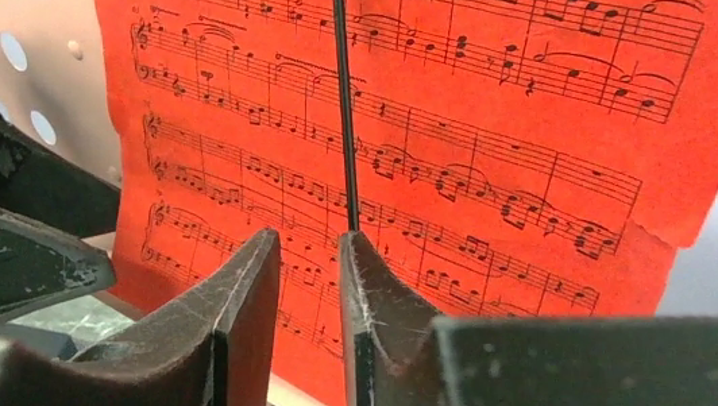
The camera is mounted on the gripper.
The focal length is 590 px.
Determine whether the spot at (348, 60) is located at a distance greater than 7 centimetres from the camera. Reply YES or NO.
YES.

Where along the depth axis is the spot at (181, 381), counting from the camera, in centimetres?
6.3 centimetres.

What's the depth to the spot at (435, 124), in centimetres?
16.4 centimetres.

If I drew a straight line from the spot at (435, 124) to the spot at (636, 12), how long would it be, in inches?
2.3 inches.

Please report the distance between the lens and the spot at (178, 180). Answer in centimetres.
23.7 centimetres.

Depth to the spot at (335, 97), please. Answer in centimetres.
18.0 centimetres.

